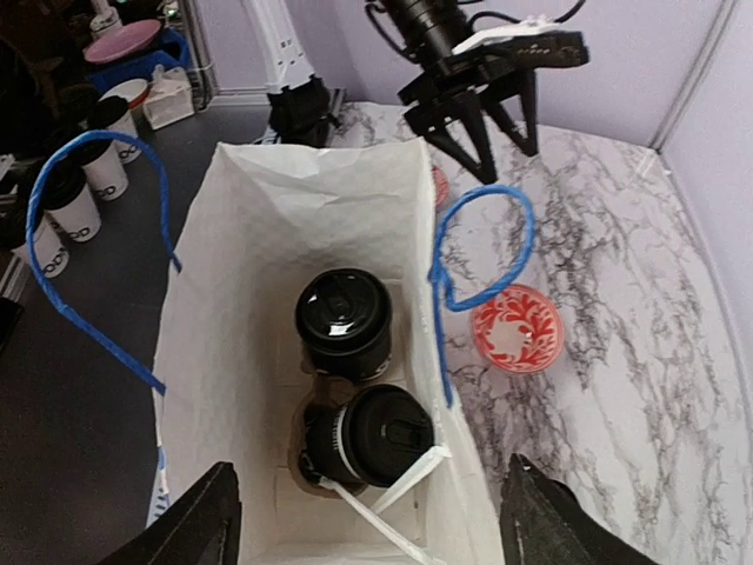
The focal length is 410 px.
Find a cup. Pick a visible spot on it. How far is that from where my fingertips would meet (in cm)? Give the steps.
Where the fingertips would meet: at (371, 485), depth ≈ 9.4 cm
Cup: at (344, 311), depth ≈ 34.9 cm
Forward = object depth − fingertip depth = 34.9 − 9.4 = 25.5 cm
Right of the fingertips ≈ -2.1 cm
Down from the fingertips ≈ -2.4 cm
Total distance = √(forward² + right² + down²) = √(25.5² + (-2.1)² + (-2.4)²) = 25.7 cm
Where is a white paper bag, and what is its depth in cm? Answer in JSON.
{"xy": [280, 214], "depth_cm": 32.8}
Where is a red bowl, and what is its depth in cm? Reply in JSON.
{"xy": [519, 332], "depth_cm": 48.1}
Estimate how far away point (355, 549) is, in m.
0.34
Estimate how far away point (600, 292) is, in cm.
53.0
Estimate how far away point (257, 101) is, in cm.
77.0
